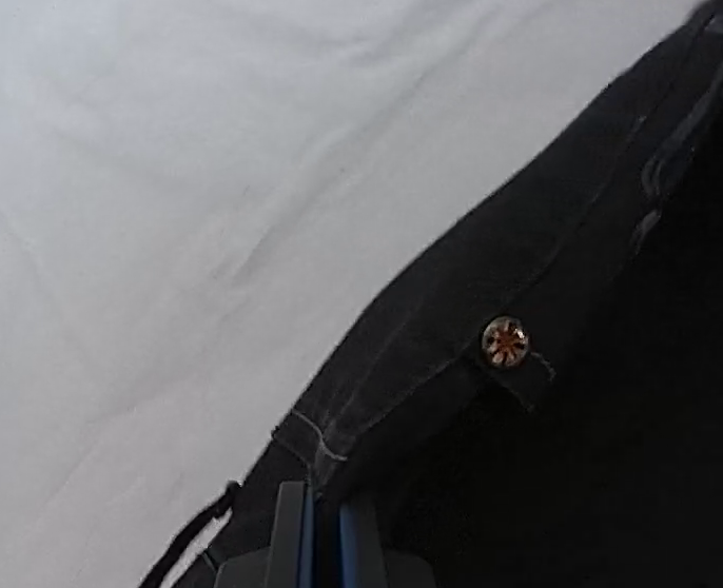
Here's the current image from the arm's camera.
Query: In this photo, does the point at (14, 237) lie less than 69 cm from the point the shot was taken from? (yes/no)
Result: Yes
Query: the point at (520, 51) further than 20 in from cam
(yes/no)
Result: No
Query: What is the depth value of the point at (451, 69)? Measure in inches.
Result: 12.9 in
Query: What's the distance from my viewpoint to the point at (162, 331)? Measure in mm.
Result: 318 mm
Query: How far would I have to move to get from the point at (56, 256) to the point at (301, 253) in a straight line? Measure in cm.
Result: 18.1 cm
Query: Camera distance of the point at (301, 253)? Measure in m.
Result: 0.307 m
